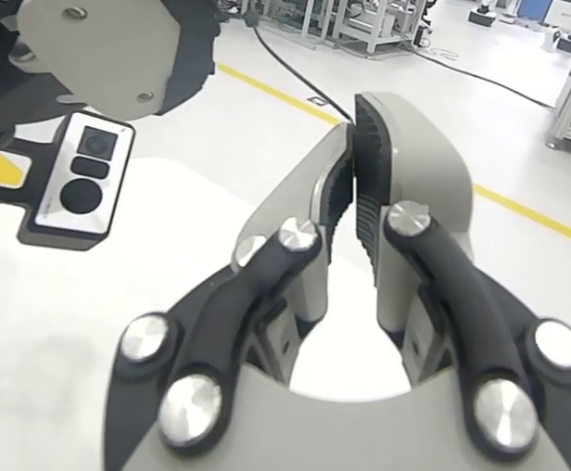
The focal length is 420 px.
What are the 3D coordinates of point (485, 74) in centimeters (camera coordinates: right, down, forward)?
(211.1, -166.1, 382.9)

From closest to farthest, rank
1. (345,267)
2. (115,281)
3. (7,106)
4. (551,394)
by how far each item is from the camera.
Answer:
(551,394), (7,106), (115,281), (345,267)

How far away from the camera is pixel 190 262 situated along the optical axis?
1.507 feet

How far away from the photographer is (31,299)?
39.9cm

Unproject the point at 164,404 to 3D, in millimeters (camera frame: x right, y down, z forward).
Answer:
(-15, 21, 67)

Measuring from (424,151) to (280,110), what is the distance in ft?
7.827

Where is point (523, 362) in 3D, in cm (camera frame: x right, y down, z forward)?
(3.9, 2.0, 7.0)

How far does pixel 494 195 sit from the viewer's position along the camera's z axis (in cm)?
201.0

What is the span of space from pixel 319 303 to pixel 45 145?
197 millimetres

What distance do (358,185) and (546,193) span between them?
2463 mm

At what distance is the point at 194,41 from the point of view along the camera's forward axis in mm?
133

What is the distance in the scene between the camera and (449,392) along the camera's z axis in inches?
2.62

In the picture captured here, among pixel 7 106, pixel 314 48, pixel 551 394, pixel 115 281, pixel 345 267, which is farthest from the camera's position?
pixel 314 48

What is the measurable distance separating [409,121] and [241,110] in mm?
2317

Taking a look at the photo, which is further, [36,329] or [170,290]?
[170,290]

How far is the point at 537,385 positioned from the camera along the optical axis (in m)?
0.067

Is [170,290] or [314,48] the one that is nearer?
[170,290]

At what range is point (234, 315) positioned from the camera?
0.252 feet

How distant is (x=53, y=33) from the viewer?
0.379 feet

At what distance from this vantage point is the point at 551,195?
2.102 m

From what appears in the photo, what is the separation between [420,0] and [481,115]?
168.2 cm

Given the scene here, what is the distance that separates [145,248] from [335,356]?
216 millimetres

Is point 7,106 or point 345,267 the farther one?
point 345,267
